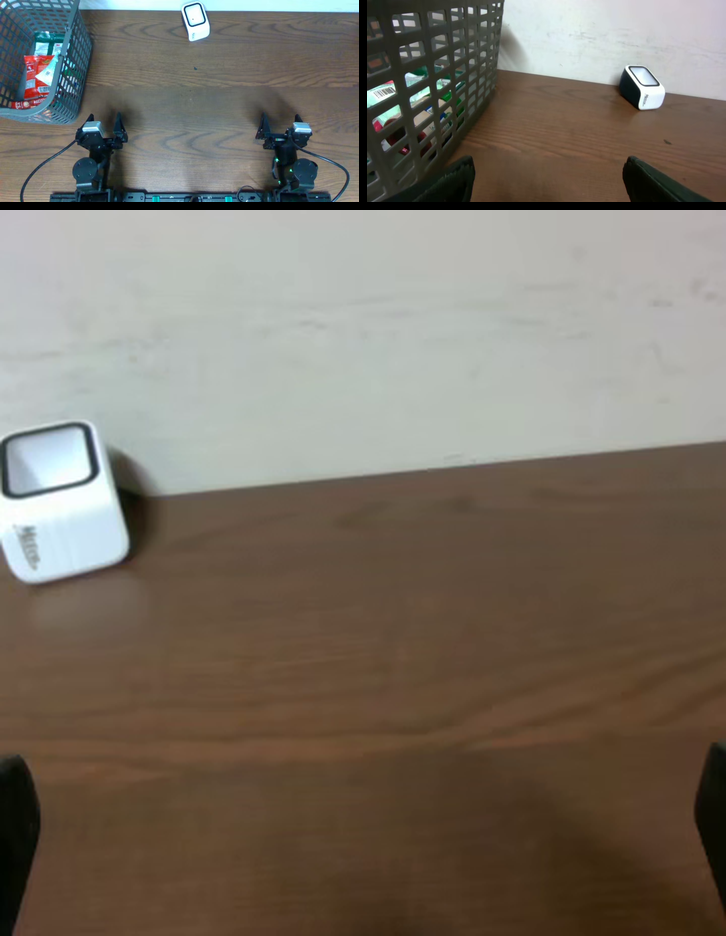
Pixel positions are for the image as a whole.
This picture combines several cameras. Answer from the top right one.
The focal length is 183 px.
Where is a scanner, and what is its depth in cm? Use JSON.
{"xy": [641, 88], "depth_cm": 47.5}
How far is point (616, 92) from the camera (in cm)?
57.5
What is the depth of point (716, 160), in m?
0.362
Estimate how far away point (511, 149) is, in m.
0.319
